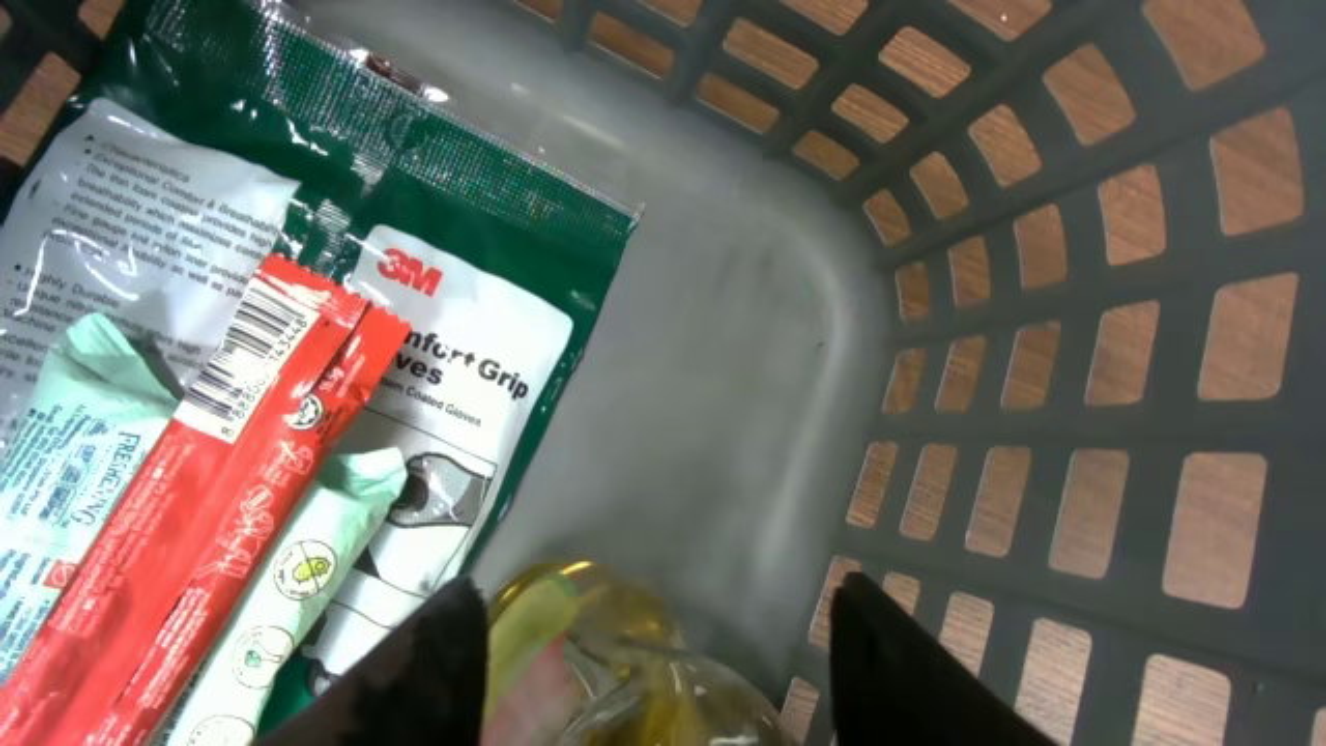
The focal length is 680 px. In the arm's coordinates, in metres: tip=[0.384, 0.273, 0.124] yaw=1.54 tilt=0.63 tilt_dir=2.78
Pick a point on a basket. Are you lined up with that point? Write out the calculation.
Basket: pixel (949, 374)
Where the gripper would land if it went straight down: (578, 532)
Error right in the picture ≈ 0.099 m
Error up in the picture ≈ 0.046 m
Picture right, in the arm's axes = (cos(yaw), sin(yaw)) = (cos(1.54), sin(1.54)) = (0.031, 1.000)
Picture up, in the arm's axes = (-sin(yaw), cos(yaw)) = (-1.000, 0.031)
Move = error right × picture right + error up × picture up = 0.099 × (0.031, 1.000) + 0.046 × (-1.000, 0.031) = (-0.043, 0.100) m
Target = tip + move = (0.384, 0.273) + (-0.043, 0.100) = (0.341, 0.373) m
Length of the move = √((-0.043)² + 0.100²) = 0.109 m
Lined up (within 0.02 m)? 0.109 ≥ 0.02, so no
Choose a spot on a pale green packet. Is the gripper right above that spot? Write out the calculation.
Pale green packet: pixel (338, 517)
Where the gripper would land if it went straight down: (578, 532)
Error right in the picture ≈ -0.059 m
Error up in the picture ≈ 0.007 m
Picture right, in the arm's axes = (cos(yaw), sin(yaw)) = (cos(1.54), sin(1.54)) = (0.031, 1.000)
Picture up, in the arm's axes = (-sin(yaw), cos(yaw)) = (-1.000, 0.031)
Move = error right × picture right + error up × picture up = -0.059 × (0.031, 1.000) + 0.007 × (-1.000, 0.031) = (-0.009, -0.059) m
Target = tip + move = (0.384, 0.273) + (-0.009, -0.059) = (0.375, 0.214) m
Length of the move = √((-0.009)² + (-0.059)²) = 0.060 m
Lined up (within 0.02 m)? 0.060 ≥ 0.02, so no
